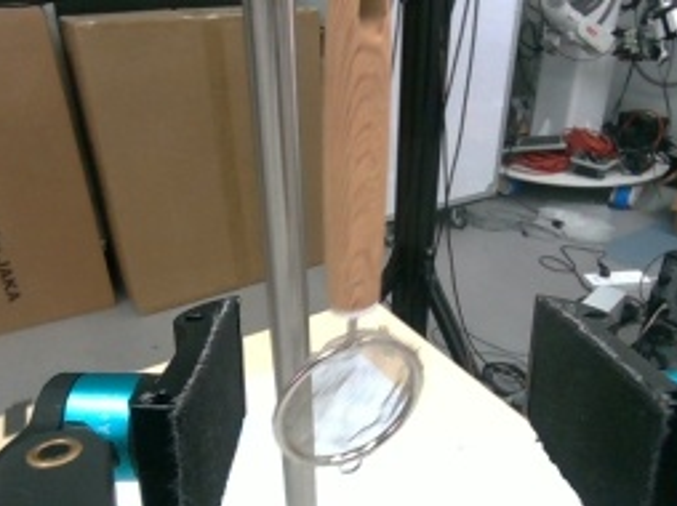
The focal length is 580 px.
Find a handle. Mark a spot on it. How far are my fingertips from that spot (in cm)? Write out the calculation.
Where the fingertips would meet: pixel (374, 352), depth ≈ 11.2 cm
Handle: pixel (358, 57), depth ≈ 15.8 cm
Forward = object depth − fingertip depth = 15.8 − 11.2 = 4.6 cm
Right of the fingertips ≈ -0.1 cm
Down from the fingertips ≈ -7.8 cm
Straight-line distance = √(forward² + right² + down²) = √(4.6² + (-0.1)² + (-7.8)²) = 9.1 cm
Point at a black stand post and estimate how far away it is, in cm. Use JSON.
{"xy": [411, 286], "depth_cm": 147.7}
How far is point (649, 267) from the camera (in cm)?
223.5
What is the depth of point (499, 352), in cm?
179.1
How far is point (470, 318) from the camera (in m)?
1.97
